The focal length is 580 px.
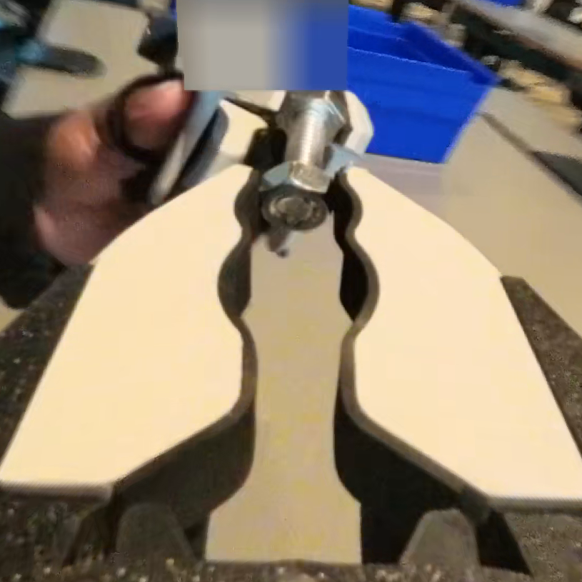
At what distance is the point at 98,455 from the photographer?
68mm

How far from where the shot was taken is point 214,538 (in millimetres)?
231

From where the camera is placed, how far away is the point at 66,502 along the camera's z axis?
65mm

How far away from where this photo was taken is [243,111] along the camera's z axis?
0.765 ft

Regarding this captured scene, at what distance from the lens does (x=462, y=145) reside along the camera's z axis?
672mm

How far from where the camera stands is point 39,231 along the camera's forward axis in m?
0.260

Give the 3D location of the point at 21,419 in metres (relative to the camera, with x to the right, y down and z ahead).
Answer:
(-0.032, 0.014, 0.072)

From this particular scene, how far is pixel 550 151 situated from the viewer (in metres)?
0.747

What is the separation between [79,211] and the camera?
251 millimetres

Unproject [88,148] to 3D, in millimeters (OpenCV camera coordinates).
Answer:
(-81, -60, 225)

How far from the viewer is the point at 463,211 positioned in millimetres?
524
